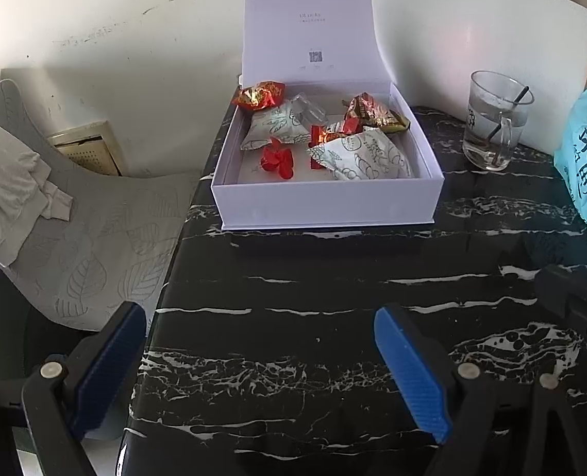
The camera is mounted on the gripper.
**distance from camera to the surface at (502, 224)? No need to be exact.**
Approximately 12 inches.

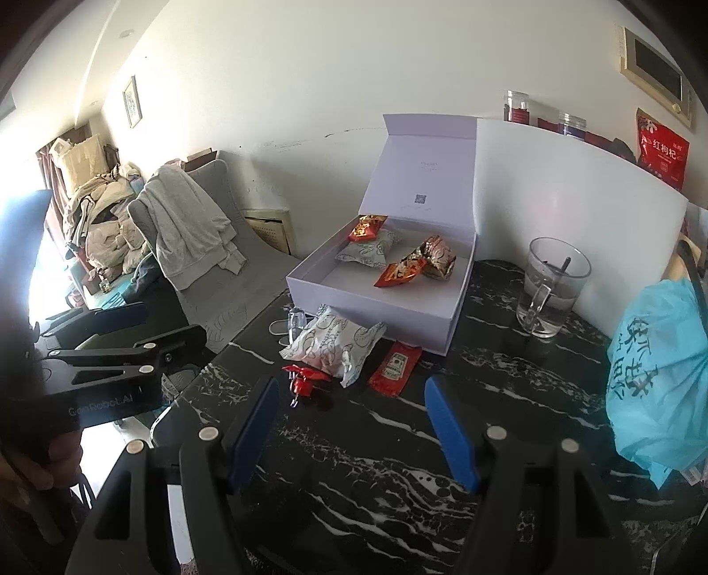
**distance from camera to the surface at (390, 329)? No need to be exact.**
Approximately 13 inches.

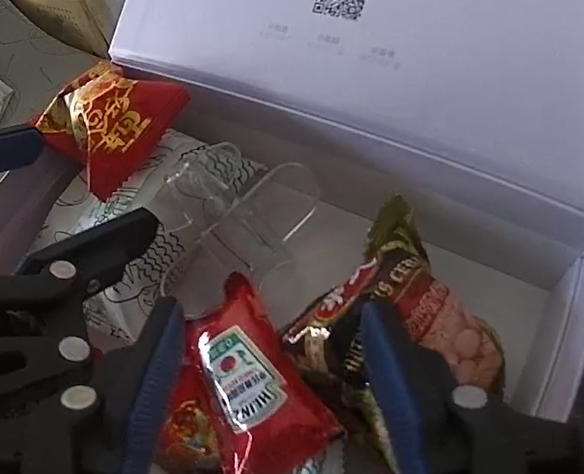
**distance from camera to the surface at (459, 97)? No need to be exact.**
Approximately 5 inches.

